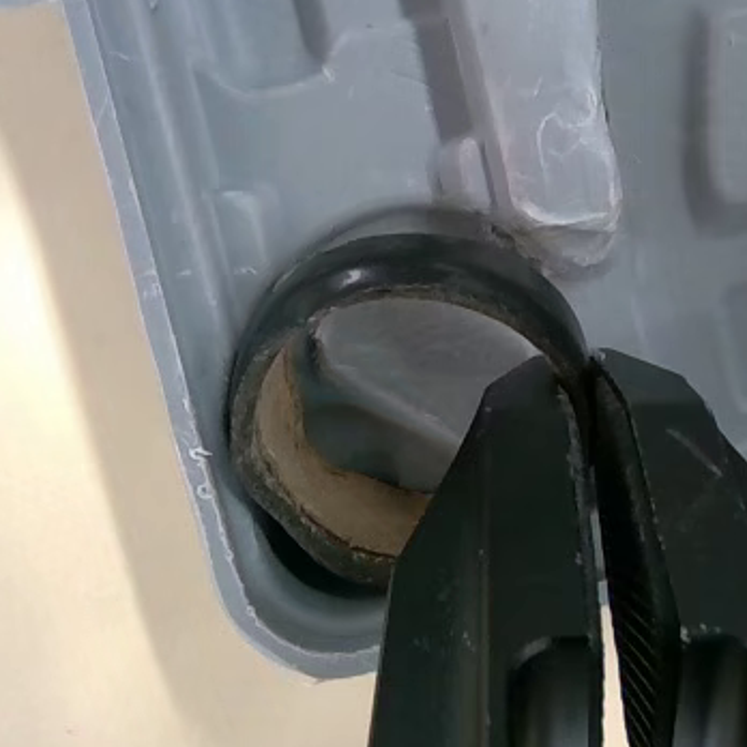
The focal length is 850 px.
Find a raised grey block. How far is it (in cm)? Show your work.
Location: (516, 16)
Opposite edges: (457, 47), (598, 18)
Size in pixels = √((598 - 457)² + (47 - 18)²) = 144 px
Actual size ≈ 1.8 cm
Depth = focal length × actual size / size in pixels = 850 × 1.8 / 144 = 10.6 cm
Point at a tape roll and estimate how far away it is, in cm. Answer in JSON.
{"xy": [282, 453], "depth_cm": 9.8}
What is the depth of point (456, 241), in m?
0.10
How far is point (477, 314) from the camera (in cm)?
10.2
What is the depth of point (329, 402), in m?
0.10
